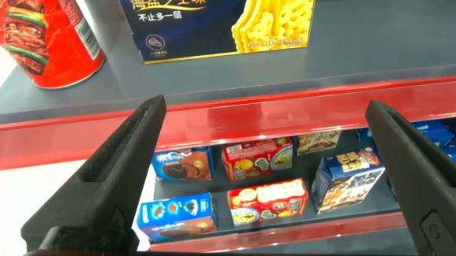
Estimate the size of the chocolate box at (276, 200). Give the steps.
Actual span ≈ 14.1 cm
Edges: (230, 208), (307, 195)
Apparent span = √((307 − 230)² + (208 − 195)²) = 78 px
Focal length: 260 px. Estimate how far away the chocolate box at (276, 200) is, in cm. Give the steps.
Distance = focal length × actual span ÷ apparent span = 260 × 14.1 ÷ 78 = 47.0 cm
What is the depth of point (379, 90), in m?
0.217
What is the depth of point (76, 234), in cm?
6.3
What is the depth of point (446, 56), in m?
0.228
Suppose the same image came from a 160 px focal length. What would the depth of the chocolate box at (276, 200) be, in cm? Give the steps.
Distance = focal length × actual span ÷ apparent span = 160 × 14.1 ÷ 78 = 28.9 cm
